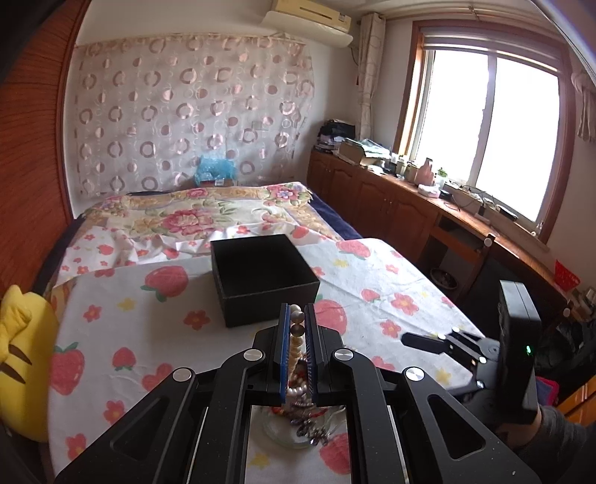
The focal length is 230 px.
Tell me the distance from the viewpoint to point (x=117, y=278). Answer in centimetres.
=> ~29.9 centimetres
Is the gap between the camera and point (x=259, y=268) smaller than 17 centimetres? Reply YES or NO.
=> NO
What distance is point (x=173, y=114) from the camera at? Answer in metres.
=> ~1.455 metres
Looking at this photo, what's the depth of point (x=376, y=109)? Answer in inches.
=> ~72.4 inches
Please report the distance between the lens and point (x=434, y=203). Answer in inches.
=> ~47.8 inches
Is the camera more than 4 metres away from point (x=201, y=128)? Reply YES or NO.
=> NO
